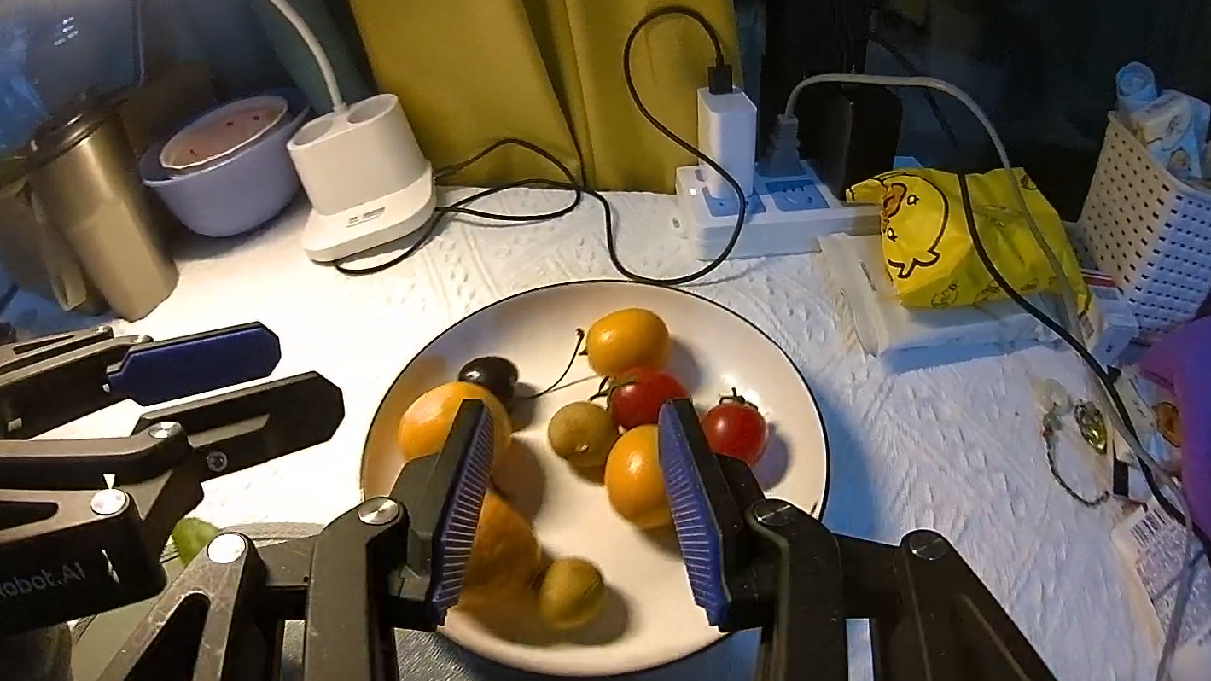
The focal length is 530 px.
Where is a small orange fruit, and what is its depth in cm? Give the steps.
Pixel: (627, 342)
Edge pixels: (586, 354), (669, 332)
Apparent size = √((669 - 586)² + (354 - 332)²) = 86 px
True size ≈ 3.6 cm
Depth = focal length · true size / apparent size = 530 · 3.6 / 86 = 22.2 cm
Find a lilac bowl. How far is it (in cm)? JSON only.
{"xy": [220, 178], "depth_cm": 30.6}
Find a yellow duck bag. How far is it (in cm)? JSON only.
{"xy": [958, 238], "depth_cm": 19.8}
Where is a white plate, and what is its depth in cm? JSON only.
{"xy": [796, 400], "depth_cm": 19.0}
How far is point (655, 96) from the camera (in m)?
0.311
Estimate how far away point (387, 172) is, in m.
0.352
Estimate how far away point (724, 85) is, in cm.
28.9
